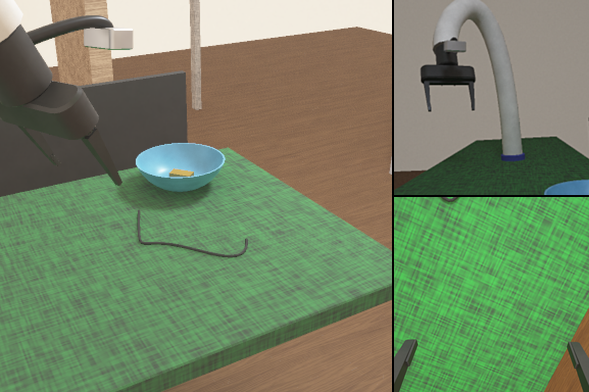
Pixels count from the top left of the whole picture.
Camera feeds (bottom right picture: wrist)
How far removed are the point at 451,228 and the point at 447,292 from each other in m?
0.096

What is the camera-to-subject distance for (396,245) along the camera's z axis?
308mm

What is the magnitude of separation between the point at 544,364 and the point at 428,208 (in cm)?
30.5

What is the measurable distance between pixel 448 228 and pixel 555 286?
0.185 meters

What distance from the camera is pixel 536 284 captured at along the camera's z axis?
0.322 meters

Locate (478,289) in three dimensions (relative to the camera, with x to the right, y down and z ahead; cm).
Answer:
(-2.1, -0.9, 32.2)

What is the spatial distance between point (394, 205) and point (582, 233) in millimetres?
282

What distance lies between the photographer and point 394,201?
29.9cm

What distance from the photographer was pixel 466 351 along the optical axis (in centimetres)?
33.8

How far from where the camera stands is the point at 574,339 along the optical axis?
1.168 meters

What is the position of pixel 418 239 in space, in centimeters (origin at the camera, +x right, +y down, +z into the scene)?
(-10.8, -8.1, 30.8)

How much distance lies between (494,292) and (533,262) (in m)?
0.075

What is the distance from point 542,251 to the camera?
31.4 centimetres

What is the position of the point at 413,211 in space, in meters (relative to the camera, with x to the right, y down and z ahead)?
(-0.113, -0.121, 0.301)

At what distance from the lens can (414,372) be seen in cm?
34.1

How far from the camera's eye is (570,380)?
3.963 ft

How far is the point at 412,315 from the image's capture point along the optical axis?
326 mm
